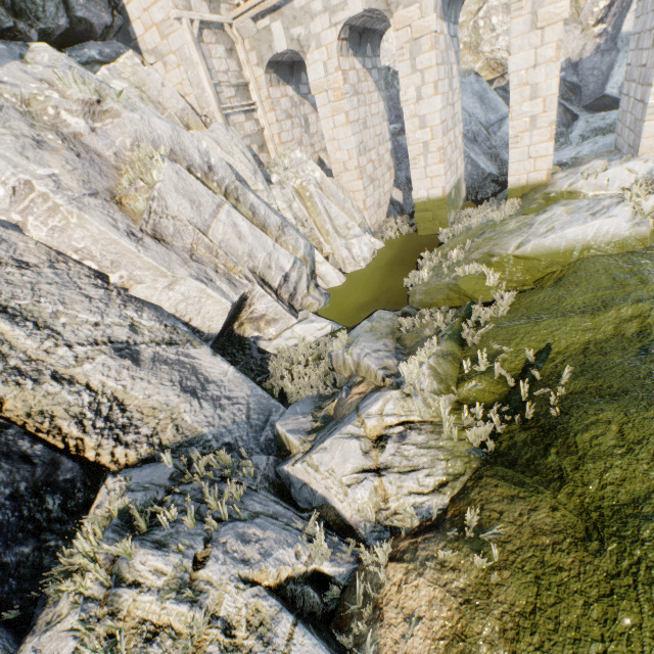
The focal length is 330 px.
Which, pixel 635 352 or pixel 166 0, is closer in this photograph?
pixel 635 352

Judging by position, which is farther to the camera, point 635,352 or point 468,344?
point 468,344

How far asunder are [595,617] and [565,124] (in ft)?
72.2

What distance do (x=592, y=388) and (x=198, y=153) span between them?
30.3 feet

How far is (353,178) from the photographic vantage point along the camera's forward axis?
12.5 metres

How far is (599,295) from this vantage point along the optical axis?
5.33m

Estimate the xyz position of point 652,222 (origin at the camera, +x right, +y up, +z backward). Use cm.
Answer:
(596, 192, -599)

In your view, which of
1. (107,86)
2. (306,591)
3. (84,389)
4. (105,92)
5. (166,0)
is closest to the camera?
(306,591)

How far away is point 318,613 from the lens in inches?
142

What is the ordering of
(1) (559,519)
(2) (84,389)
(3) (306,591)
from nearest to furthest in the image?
(1) (559,519), (3) (306,591), (2) (84,389)

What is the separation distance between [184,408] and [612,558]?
18.8 ft

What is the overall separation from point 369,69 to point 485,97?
9.56m

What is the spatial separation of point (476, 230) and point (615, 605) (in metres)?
9.07

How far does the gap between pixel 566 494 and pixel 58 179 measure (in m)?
9.13

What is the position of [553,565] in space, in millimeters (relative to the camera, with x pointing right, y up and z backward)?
(2104, -2218, -3039)

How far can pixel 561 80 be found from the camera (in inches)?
718

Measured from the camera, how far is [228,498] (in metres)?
4.26

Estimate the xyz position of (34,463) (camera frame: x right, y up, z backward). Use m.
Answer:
(-3.65, -1.70, -4.07)

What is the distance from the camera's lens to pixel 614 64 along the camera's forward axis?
1619 cm

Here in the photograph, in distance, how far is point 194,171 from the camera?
807cm

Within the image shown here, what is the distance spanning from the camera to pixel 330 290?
10.8 metres

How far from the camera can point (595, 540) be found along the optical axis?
9.84 ft

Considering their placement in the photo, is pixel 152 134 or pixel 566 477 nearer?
pixel 566 477
